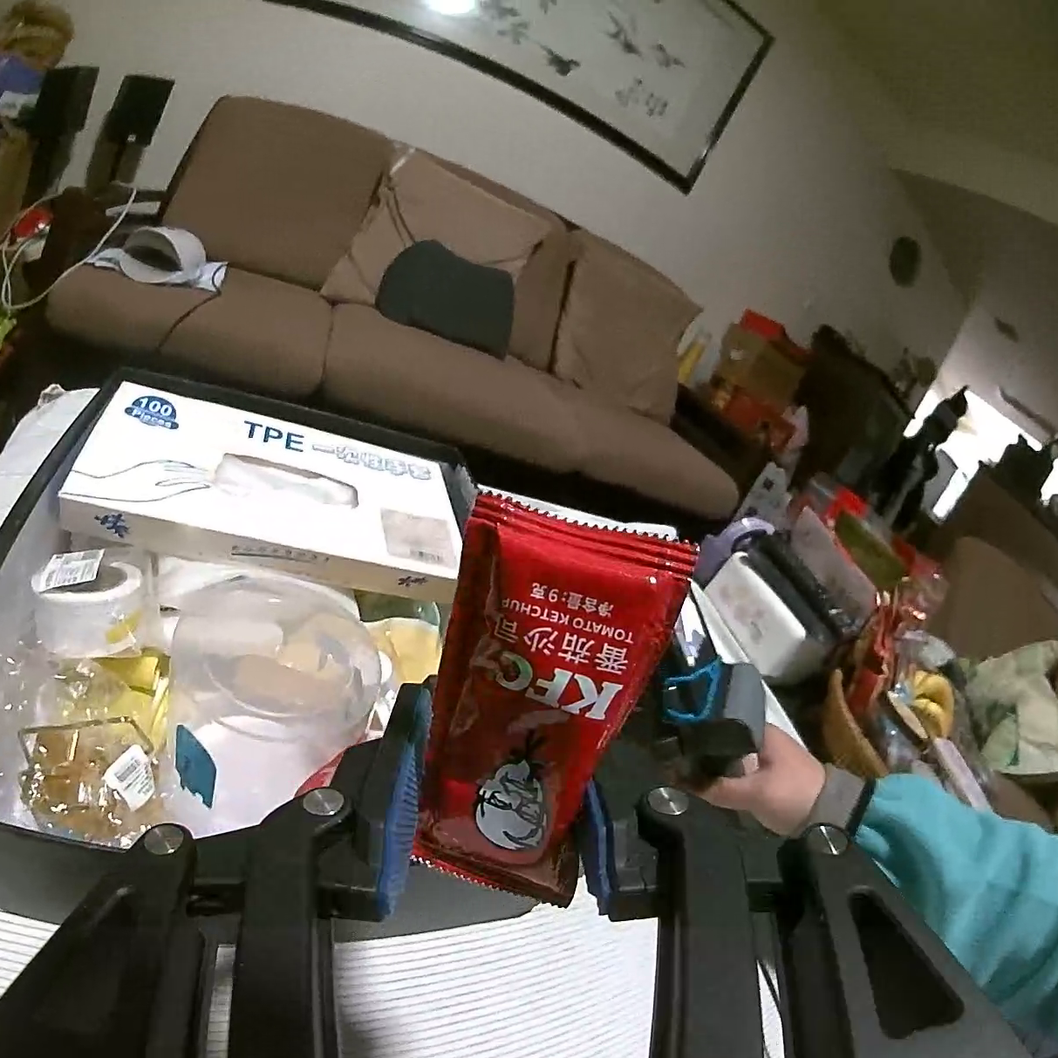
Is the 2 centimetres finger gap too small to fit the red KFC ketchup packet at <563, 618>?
yes
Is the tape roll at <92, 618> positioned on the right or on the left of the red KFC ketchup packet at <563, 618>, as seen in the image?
left
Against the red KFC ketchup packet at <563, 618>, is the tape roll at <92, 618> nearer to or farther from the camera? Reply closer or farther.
farther
